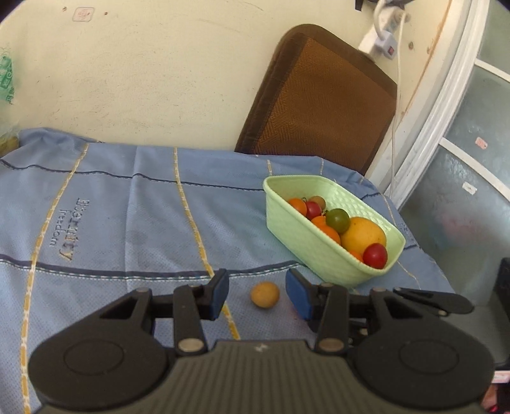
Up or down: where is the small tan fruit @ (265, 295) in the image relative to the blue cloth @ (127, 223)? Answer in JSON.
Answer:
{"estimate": "down"}
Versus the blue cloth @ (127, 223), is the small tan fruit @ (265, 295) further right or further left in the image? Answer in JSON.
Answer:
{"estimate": "right"}
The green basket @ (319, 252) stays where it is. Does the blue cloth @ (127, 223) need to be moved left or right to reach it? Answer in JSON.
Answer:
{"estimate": "right"}
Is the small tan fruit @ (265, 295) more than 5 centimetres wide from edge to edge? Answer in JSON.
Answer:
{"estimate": false}
